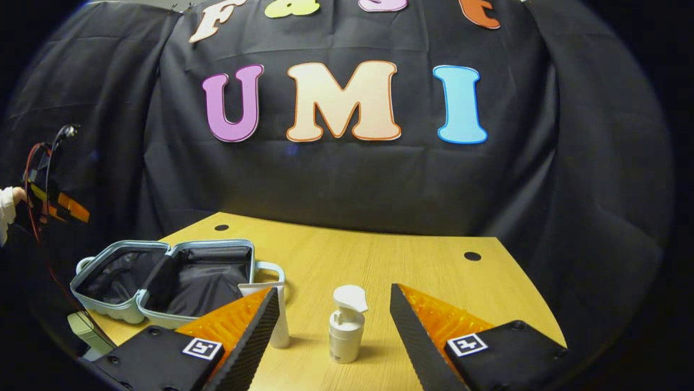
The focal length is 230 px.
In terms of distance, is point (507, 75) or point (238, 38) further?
point (238, 38)

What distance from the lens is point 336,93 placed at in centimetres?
65.2

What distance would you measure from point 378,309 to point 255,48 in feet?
3.267

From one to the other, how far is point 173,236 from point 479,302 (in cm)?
94.5

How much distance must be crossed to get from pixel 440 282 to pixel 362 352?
27.9 cm

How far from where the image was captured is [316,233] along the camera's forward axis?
29.82 inches

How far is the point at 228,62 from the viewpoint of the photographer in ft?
2.147

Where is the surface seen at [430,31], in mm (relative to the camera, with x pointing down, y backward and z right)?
(-644, -557, 302)

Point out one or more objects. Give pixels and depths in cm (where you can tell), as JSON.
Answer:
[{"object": "pale green bin", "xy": [88, 329]}, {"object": "white pump bottle", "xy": [345, 339], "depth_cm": 23.9}, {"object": "wooden table", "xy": [392, 264], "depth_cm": 58.2}, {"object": "suitcase", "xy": [121, 309]}, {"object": "white tube", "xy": [281, 328], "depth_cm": 27.7}]

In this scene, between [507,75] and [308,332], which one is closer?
[308,332]

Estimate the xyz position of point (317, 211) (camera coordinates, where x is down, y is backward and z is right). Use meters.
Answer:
(0.065, -0.782, -0.102)

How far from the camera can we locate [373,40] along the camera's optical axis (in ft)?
1.956

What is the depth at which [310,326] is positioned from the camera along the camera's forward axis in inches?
14.24

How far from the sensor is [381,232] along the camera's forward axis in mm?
768

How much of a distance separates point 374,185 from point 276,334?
55.5 centimetres

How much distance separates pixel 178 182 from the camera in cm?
83.9

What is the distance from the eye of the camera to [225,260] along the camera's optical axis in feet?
1.671

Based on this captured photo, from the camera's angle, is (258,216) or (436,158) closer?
(436,158)
